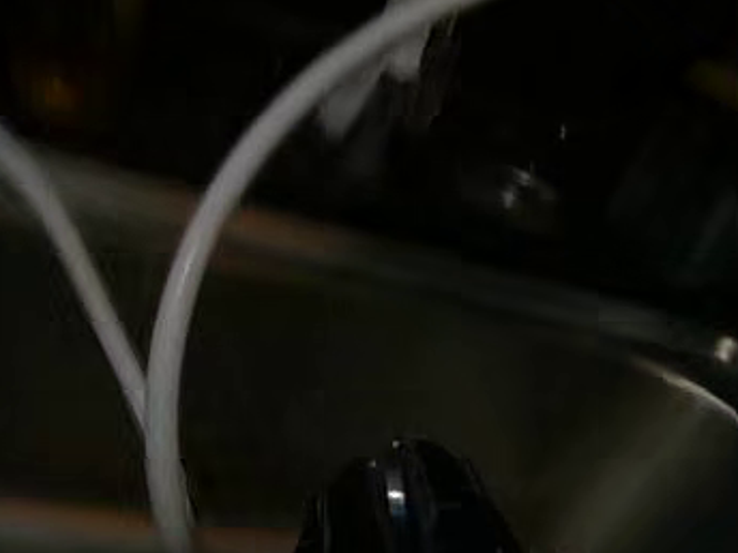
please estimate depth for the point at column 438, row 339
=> roughly 0.443 m
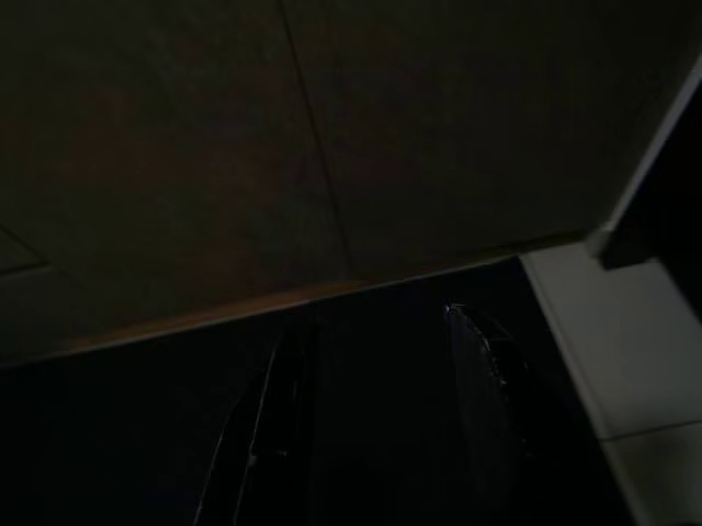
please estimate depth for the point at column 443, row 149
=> roughly 0.635 m
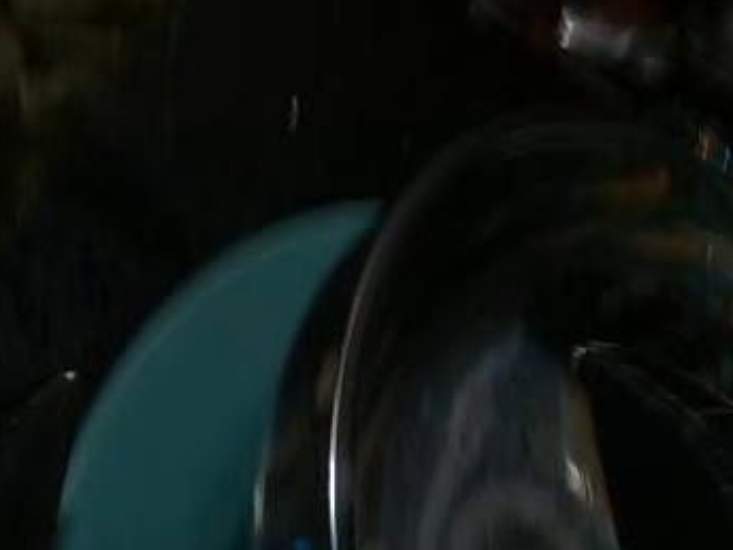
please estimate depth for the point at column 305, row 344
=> roughly 0.128 m
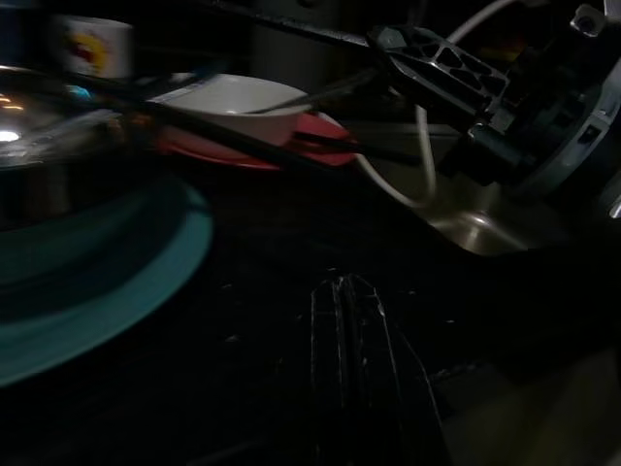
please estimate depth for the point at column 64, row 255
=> roughly 0.170 m
